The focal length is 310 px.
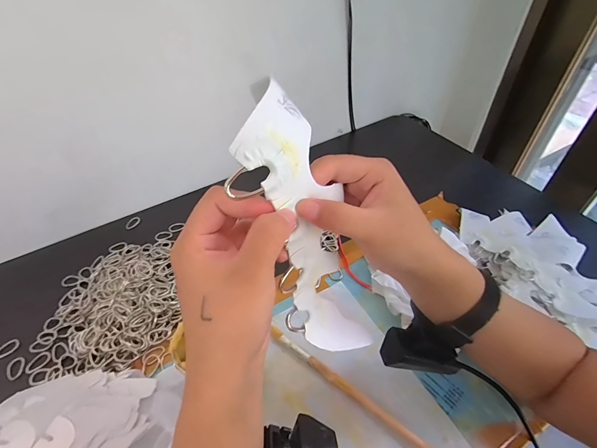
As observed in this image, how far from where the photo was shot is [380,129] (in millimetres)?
737

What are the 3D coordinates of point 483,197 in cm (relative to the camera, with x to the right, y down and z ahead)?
(34.4, -5.0, 58.3)

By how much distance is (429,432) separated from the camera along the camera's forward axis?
327mm

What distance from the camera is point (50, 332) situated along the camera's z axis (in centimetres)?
43.7

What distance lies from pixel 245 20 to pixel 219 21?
0.053m

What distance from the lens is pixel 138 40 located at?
642 millimetres

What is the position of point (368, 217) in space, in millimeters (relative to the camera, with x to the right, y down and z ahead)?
(46, -4, 202)

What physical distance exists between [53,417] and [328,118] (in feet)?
2.183

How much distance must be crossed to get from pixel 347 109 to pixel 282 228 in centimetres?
60.6

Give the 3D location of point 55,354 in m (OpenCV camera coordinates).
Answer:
(-0.326, 0.175, 0.419)

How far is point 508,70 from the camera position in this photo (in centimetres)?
76.8

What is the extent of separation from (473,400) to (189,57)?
766 millimetres

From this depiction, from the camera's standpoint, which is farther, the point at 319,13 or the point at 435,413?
the point at 319,13

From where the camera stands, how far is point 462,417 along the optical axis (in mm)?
332

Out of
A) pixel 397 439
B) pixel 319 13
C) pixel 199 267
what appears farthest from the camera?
pixel 319 13

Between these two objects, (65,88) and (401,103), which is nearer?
(65,88)

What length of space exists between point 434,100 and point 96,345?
0.957 metres

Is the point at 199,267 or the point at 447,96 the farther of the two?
the point at 447,96

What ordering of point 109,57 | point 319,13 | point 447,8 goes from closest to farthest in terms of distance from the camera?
point 319,13 → point 109,57 → point 447,8

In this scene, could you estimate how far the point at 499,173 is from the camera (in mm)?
591

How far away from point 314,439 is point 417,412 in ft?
0.584

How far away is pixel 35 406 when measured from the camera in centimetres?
32.8

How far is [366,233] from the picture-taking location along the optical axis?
0.199 meters
